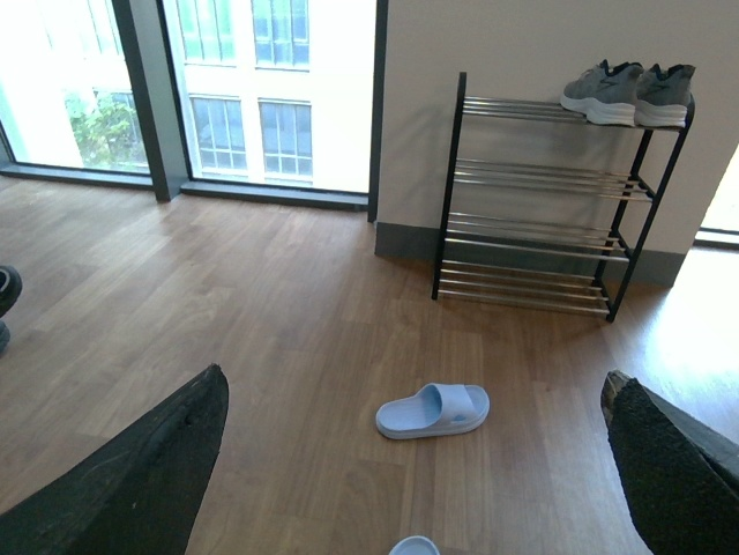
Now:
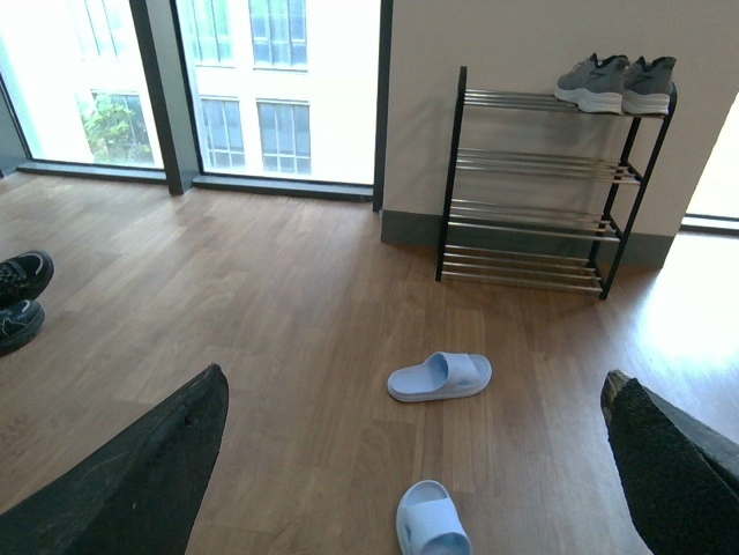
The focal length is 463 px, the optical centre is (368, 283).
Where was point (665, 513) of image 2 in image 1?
on the gripper
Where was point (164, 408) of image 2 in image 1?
on the gripper
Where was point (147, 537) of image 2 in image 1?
on the gripper
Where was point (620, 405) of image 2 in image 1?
on the gripper
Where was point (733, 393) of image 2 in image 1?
out of view
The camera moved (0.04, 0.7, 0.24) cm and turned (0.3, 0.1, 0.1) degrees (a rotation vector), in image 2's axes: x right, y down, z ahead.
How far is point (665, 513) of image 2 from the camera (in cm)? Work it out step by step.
Same point in image 1: it moves with the camera, so can't triangulate
Estimated depth ~ 8.0 cm
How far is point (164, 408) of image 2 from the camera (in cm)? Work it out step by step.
Same point in image 1: it moves with the camera, so can't triangulate
Estimated depth ~ 8.2 cm
